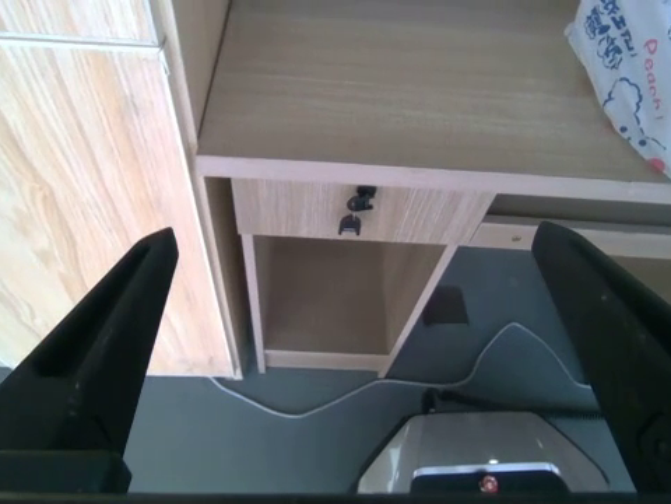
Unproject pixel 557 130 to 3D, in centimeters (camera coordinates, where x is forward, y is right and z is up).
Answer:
(49.6, 23.2, 12.7)

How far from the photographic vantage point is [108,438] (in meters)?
0.086

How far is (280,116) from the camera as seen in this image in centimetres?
45.8

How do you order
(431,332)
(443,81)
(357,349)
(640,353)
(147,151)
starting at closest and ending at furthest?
(640,353)
(147,151)
(443,81)
(357,349)
(431,332)

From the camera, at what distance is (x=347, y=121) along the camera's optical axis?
466 mm

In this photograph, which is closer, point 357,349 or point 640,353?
point 640,353

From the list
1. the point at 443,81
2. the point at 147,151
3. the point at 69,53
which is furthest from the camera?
the point at 443,81

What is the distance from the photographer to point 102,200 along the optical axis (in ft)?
1.504

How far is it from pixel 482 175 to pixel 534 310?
2.720 ft

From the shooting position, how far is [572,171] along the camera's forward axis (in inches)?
18.09

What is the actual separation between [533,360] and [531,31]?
2.450 feet

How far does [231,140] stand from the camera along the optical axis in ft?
1.409

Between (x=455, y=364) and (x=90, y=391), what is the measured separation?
3.468 feet

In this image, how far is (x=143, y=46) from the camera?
1.068ft

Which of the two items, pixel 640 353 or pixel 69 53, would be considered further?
pixel 69 53

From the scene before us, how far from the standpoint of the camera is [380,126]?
46.8 cm

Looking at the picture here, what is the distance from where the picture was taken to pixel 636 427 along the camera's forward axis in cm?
9.2

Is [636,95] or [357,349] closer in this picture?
[636,95]

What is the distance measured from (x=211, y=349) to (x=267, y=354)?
16.8 cm

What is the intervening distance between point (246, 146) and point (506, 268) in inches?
38.03

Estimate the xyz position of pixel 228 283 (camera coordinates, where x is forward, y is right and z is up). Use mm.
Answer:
(639, -152, -45)

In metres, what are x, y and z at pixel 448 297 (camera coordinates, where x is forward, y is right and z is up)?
(1.156, 0.277, -0.114)

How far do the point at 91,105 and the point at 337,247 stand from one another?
0.727 m
